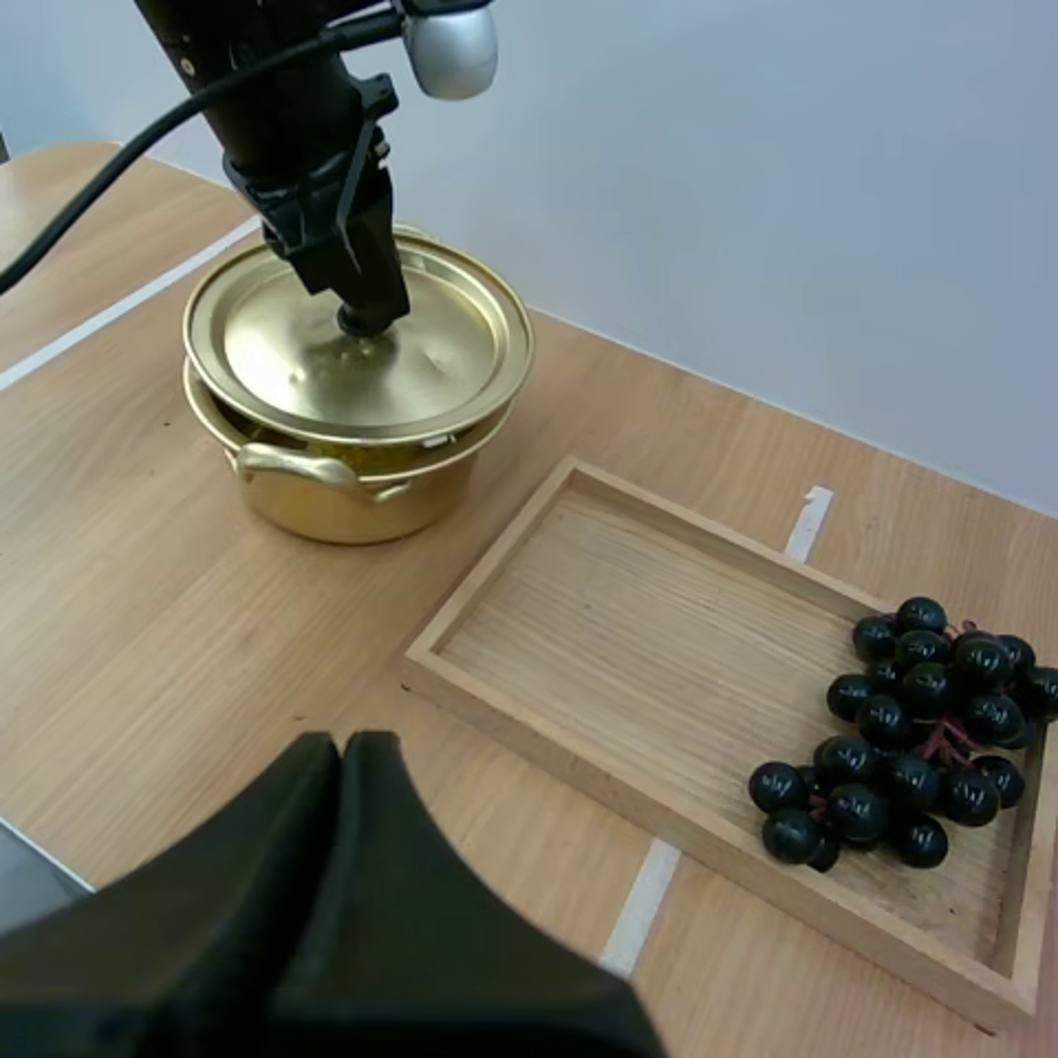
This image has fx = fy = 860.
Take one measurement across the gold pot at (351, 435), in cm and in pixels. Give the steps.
True span ≈ 16.0 cm
Edge pixels: (194, 410), (530, 367)
Span in pixels = √((530 - 194)² + (410 - 367)²) = 339 px
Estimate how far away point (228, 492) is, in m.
0.46
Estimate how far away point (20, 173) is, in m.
0.67
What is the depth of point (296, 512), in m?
0.42
